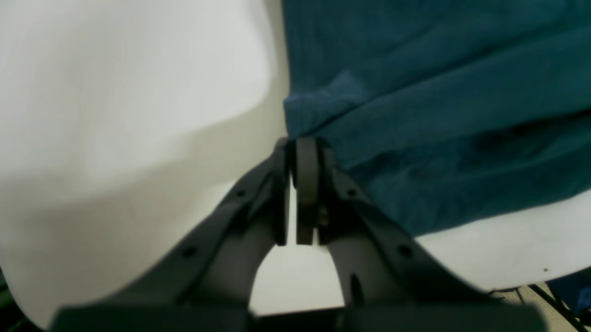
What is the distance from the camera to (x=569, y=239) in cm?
16.7

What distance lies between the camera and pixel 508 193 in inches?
6.37

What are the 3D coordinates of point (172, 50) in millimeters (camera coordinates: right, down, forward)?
(-97, -89, 189)

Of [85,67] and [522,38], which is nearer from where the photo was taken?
[522,38]

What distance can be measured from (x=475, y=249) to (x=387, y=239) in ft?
0.510

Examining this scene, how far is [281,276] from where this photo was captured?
201 millimetres

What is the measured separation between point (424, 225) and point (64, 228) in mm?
305

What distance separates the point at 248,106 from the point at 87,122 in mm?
146

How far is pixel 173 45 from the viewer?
18.8 cm

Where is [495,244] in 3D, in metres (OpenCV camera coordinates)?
(0.137, 0.053, 0.174)

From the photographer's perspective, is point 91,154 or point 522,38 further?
point 91,154

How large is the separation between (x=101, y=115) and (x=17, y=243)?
0.165 meters

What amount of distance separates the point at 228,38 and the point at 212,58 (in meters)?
0.019

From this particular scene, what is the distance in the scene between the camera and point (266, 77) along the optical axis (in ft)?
0.580

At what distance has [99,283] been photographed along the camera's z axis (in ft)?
0.755

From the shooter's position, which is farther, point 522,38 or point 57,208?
point 57,208

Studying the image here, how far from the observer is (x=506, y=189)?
0.527 ft

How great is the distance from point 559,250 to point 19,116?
449 millimetres

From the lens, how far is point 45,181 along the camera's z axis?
0.223 metres

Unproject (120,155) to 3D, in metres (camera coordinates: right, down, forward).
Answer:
(-0.152, -0.011, 0.211)

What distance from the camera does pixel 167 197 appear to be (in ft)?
0.692
